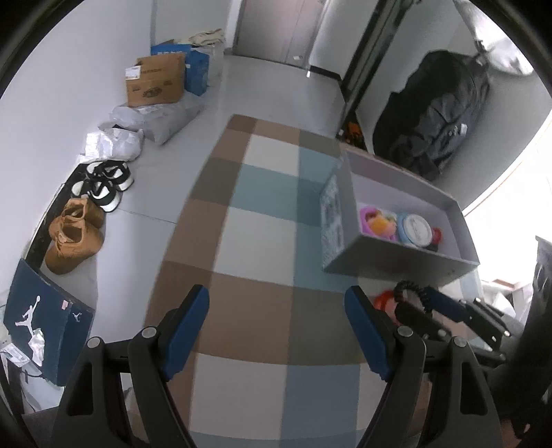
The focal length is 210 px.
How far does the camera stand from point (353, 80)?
1510mm

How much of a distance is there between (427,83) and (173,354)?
0.657 metres

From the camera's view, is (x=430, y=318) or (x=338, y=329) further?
(x=338, y=329)

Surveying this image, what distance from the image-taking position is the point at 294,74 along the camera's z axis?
1.617 meters

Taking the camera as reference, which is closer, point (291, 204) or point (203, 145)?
point (291, 204)

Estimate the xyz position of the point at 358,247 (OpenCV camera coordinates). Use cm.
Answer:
(5.8, 0.8, 14.0)

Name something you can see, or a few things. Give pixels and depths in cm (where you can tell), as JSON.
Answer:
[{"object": "checked tablecloth", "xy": [248, 248], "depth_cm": 17.3}, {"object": "black bag", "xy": [437, 113], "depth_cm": 32.3}, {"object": "blue shoebox", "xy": [45, 320]}, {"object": "cardboard carton", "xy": [155, 82], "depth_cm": 63.2}, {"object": "held bracelet", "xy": [409, 293]}, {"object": "box", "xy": [396, 264], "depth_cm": 15.7}]

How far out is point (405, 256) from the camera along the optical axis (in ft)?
0.470

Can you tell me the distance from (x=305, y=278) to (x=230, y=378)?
0.323 ft

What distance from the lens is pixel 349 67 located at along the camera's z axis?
1.490 metres

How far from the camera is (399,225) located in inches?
8.46

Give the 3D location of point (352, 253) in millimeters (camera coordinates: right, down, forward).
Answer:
(56, 13, 147)

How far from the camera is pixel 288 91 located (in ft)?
4.342

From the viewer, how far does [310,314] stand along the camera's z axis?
0.513ft

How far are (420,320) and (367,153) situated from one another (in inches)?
10.64

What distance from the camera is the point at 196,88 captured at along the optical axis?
941 mm

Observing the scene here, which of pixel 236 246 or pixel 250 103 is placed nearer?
pixel 236 246

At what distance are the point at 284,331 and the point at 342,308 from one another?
54mm
